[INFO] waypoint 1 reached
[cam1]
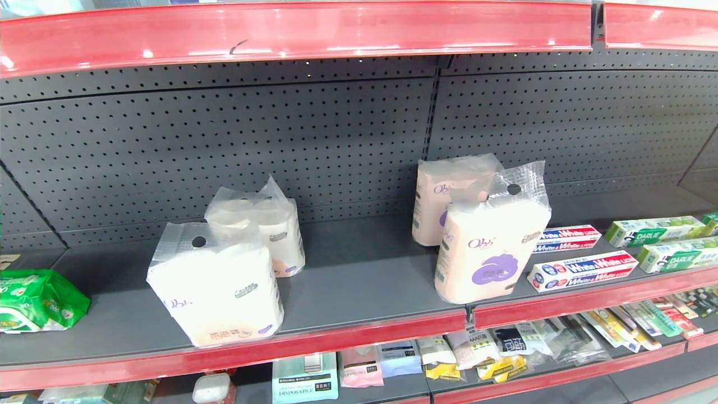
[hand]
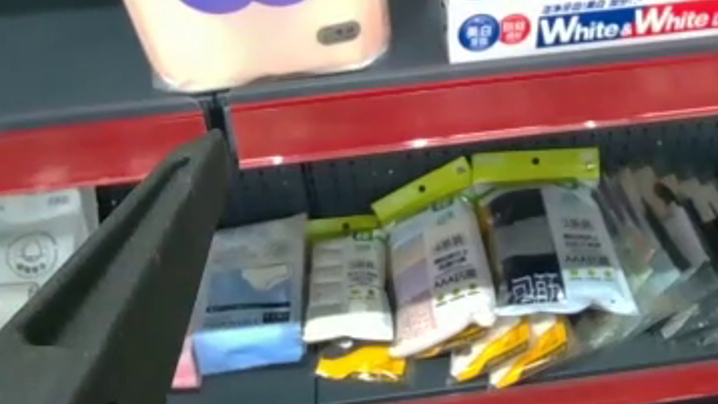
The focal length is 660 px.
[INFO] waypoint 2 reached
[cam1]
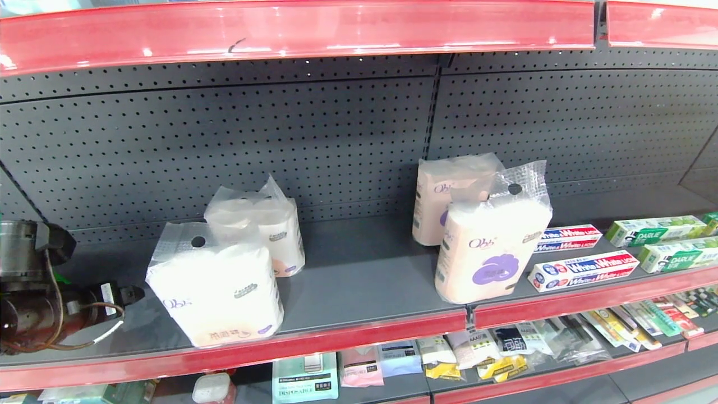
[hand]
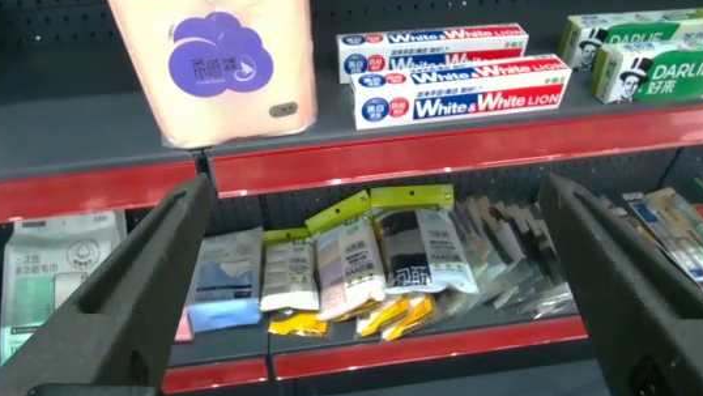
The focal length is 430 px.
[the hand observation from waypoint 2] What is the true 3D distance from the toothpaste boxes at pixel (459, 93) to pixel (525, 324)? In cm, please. around 46.7 cm
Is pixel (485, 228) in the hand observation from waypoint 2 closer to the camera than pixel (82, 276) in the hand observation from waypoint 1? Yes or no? no
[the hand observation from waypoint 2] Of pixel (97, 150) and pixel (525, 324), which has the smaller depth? pixel (97, 150)
